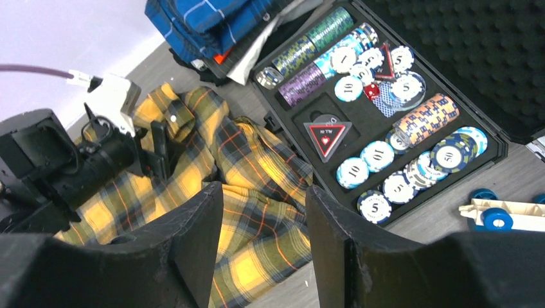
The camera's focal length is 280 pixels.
Operator: how far are the fingertips from the case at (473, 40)?
Robot: 12.7 inches.
Operator: Advance the TCP 20 inches along its approach direction: would it remain short of the plaid cloth at (235, 153)?
Robot: No.
Operator: Is the plaid cloth at (235, 153) left or right of the gripper, and by how much?
Robot: Left 1.9 inches.
